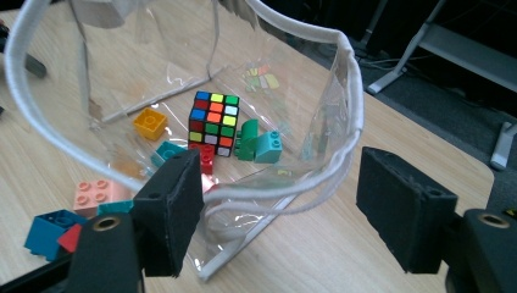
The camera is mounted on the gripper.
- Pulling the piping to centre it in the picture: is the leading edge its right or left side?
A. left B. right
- A. left
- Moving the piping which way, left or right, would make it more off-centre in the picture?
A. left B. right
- B. right
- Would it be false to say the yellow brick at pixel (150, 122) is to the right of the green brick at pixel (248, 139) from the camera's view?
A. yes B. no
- A. yes
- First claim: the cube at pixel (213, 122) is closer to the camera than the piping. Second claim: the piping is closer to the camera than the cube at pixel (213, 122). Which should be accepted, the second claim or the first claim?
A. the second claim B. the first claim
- A. the second claim
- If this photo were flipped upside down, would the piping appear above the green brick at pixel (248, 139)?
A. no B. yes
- A. no
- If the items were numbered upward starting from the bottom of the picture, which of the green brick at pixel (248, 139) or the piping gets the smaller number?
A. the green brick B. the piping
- A. the green brick
